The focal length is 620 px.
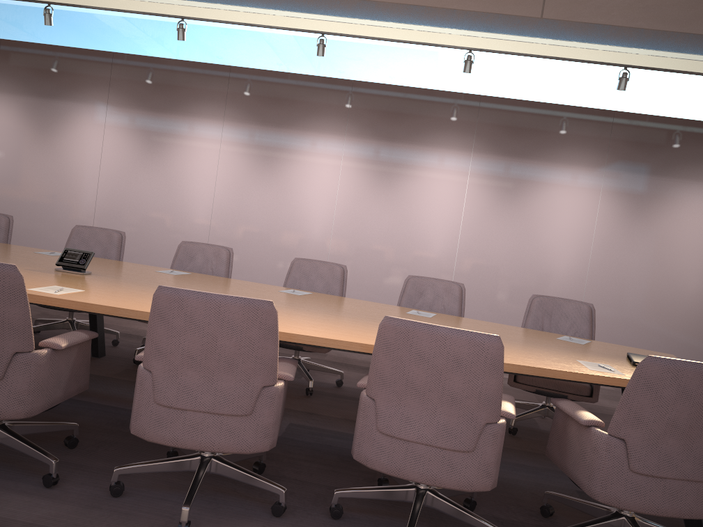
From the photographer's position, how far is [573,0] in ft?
14.5

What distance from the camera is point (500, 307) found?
7490 millimetres

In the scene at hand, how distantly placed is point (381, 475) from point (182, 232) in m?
5.54

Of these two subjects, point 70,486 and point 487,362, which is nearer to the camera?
point 487,362

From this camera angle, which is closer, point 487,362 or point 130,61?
point 487,362

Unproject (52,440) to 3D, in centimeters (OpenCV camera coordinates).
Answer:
(-150, 89, 309)

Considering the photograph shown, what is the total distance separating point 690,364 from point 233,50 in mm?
7114

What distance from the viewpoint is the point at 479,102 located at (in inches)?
292

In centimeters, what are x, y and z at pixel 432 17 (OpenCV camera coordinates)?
(45, -136, 342)

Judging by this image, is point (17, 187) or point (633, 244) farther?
point (17, 187)

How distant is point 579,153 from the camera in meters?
7.31

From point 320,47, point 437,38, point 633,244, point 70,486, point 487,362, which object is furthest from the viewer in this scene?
point 633,244

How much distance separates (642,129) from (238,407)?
650 cm

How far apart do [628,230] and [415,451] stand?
584 cm

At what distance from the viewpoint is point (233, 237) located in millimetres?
7816

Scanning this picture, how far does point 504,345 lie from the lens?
335 cm

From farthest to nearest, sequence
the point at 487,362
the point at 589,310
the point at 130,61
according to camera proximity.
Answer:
the point at 130,61
the point at 589,310
the point at 487,362

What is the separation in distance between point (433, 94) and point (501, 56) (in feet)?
3.40

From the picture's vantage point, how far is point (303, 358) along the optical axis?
4.97 m

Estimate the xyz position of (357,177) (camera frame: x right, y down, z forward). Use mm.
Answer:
(69, -1056, 7611)

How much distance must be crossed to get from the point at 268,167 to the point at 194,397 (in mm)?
5617

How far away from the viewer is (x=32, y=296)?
9.44 feet

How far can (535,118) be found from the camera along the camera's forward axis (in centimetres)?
734
